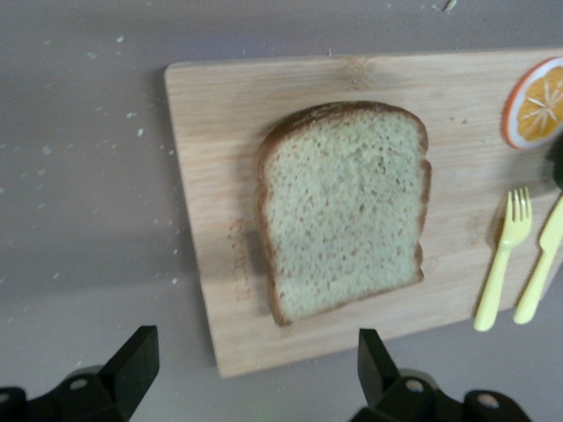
**Along the viewing direction, how far away is the spot at (204, 216), in mm? A rough figure will do. Reply in plain English.**
The photo places the spot at (204, 216) at a depth of 202mm.

**Where in the image do you see a yellow fork, and how far from the camera (in mm)?**
(501, 255), 282mm

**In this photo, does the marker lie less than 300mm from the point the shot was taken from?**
I don't see the marker anywhere in the frame.

**Give the pixel coordinates of an orange slice.**
(537, 101)

**Please determine how far apart the spot at (477, 53) and the spot at (72, 185) are. Give it in mm. A rough figure will do. Reply in plain English.**
The actual distance between the spot at (477, 53) and the spot at (72, 185) is close to 242mm.

